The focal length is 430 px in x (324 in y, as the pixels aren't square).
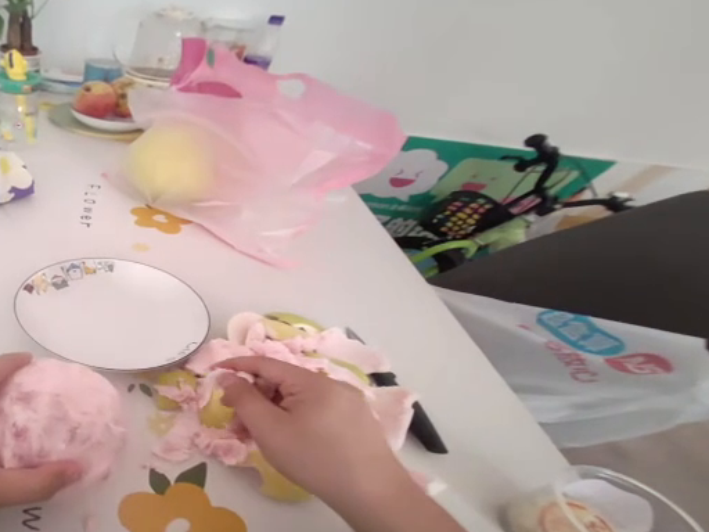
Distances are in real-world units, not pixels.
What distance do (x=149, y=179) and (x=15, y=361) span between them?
0.482 meters

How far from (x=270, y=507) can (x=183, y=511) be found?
72mm

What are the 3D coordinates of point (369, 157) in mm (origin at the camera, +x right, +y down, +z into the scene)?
(10, -155, 603)

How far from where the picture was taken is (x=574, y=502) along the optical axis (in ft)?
1.473

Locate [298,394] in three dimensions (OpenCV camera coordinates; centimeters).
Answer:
(-2.2, 10.2, 28.7)

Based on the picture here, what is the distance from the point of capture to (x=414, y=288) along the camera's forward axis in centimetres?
74.2

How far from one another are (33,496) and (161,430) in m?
0.169

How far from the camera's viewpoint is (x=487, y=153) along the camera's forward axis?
1.706m

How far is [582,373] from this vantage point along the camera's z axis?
0.870 m

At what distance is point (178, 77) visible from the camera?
0.706 m

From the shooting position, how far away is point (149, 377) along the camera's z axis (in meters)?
0.382

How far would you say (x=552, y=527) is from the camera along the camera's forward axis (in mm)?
425

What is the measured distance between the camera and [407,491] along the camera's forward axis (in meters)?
0.279

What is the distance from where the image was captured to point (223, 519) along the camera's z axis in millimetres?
303

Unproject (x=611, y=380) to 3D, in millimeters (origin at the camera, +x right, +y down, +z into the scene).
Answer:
(313, 221, 872)
